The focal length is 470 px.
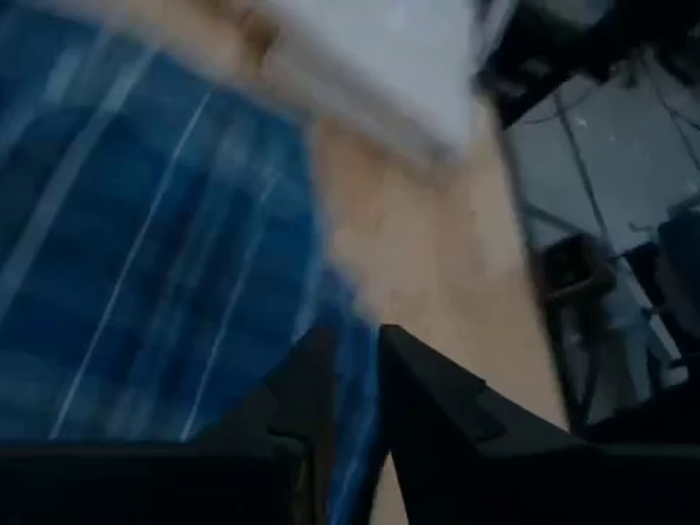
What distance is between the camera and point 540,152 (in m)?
2.488

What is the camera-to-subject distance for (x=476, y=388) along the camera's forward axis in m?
0.074

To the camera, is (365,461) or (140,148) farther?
(365,461)

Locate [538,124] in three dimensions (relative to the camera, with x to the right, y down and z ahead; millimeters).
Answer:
(1019, -748, 2636)

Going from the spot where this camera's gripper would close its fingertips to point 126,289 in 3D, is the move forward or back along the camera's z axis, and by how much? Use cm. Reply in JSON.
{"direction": "forward", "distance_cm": 3.3}

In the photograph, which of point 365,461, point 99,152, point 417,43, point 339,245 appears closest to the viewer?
point 99,152

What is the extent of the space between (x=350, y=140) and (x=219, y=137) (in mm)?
200

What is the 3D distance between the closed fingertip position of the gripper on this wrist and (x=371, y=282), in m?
0.201

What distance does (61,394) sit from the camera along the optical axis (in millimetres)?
127

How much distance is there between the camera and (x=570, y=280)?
0.375 metres

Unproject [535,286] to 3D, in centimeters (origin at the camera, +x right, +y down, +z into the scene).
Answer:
(15.5, 2.0, 40.7)

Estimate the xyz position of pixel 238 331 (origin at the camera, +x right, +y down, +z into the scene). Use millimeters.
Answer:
(-38, 24, 160)

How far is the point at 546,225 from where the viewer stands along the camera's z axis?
7.164 feet

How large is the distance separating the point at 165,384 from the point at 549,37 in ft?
2.362

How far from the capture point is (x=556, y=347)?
387 millimetres

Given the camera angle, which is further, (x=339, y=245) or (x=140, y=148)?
(x=339, y=245)

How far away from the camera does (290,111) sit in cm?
34.3

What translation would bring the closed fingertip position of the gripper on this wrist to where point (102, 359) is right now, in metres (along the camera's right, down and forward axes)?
(-0.076, 0.009, 0.025)

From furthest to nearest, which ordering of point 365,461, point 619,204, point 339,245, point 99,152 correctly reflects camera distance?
point 619,204 → point 339,245 → point 365,461 → point 99,152

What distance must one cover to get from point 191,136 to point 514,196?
359mm

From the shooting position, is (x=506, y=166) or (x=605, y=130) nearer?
(x=506, y=166)

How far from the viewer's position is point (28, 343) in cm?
12.3

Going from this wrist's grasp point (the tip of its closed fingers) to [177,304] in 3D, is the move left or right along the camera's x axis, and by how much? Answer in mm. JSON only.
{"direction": "left", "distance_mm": 59}

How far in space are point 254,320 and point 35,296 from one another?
67 millimetres

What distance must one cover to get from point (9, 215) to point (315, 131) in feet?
0.815

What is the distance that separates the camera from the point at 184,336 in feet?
0.494

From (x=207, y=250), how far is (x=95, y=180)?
41 millimetres
